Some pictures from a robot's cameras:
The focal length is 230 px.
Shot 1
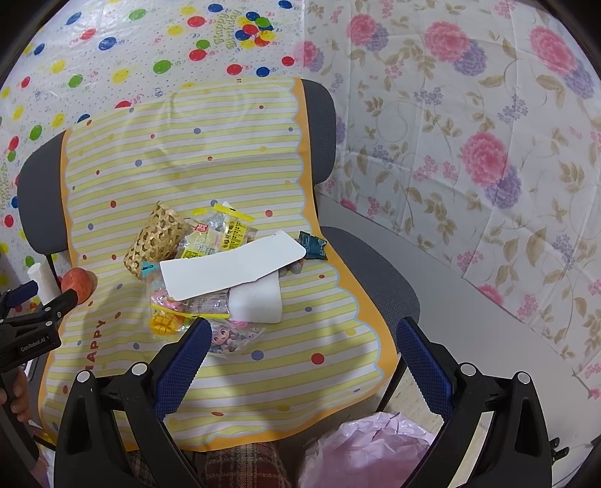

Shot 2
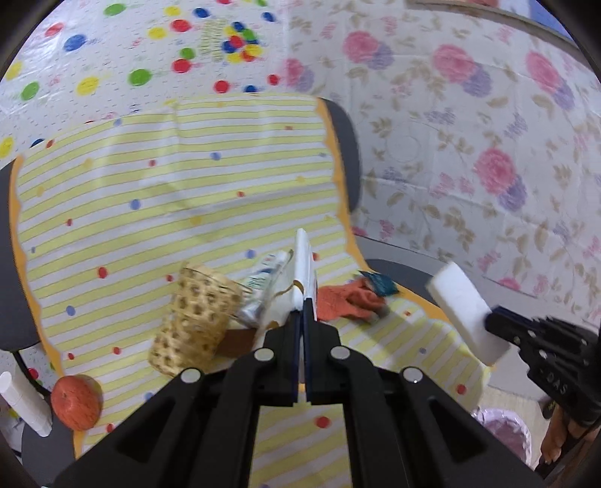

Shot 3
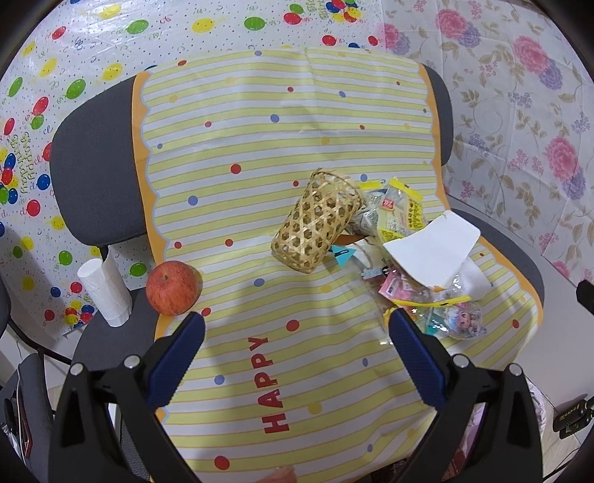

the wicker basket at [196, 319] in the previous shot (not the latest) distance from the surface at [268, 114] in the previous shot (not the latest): 33.6 centimeters
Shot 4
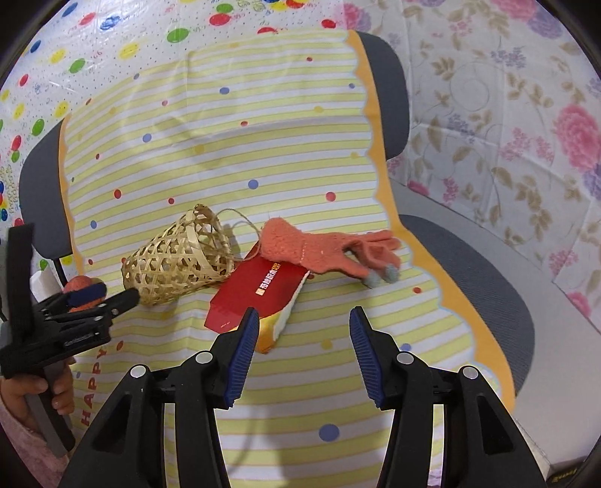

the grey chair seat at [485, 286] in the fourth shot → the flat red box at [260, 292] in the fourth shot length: 25.8 centimeters
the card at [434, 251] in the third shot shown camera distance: 24.8 centimeters
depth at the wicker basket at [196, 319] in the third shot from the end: 22.0 centimeters
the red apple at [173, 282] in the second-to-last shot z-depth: 26.3 centimeters
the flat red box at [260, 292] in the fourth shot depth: 23.2 centimeters
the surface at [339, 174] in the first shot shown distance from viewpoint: 70.2 centimeters
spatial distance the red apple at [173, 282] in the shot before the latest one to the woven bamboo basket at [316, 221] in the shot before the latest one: 20.0 centimeters
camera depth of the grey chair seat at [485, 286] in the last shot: 20.8 centimeters
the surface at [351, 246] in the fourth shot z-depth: 26.3 centimeters
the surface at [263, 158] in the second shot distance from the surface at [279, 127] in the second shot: 6.9 centimeters
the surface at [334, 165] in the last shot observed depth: 33.1 centimeters
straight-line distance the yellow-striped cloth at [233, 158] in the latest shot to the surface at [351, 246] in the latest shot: 20.8 centimeters
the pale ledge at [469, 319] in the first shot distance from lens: 45.8 centimeters
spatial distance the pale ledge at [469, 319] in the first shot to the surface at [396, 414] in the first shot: 30.6 centimeters
